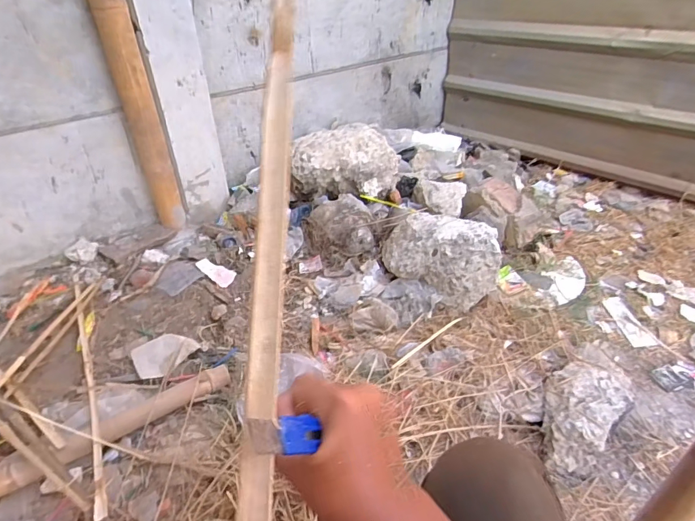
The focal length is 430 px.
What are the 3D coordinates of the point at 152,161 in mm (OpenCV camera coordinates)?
(-600, -307, 1353)

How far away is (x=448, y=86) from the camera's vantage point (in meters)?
2.124

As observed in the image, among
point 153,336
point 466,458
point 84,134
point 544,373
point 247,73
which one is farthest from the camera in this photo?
point 247,73

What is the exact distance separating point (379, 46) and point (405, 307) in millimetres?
1208

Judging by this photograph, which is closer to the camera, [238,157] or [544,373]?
[544,373]

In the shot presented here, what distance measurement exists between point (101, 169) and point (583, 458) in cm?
150.6

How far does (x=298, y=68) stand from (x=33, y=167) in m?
0.952

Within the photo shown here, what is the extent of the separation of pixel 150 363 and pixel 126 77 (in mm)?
787

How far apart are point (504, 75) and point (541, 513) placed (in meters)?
1.981

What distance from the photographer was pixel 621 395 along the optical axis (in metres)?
0.889

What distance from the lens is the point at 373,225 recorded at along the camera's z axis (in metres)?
1.391

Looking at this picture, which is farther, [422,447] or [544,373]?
[544,373]

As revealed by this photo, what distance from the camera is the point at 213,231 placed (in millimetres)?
1508

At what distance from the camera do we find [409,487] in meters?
0.299

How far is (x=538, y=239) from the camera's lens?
146.2 centimetres

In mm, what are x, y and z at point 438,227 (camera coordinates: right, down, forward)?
(260, -93, 1197)

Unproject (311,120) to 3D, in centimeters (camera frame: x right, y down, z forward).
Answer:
(-14.4, -57.8, 176.6)

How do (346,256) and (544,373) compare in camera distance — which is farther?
(346,256)

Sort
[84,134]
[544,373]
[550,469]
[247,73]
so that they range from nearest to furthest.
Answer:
[550,469] → [544,373] → [84,134] → [247,73]

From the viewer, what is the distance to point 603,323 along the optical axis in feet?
3.866

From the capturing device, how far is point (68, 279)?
1.327m

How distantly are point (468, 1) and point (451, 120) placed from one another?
53.3cm

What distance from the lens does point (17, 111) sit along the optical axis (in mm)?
1173
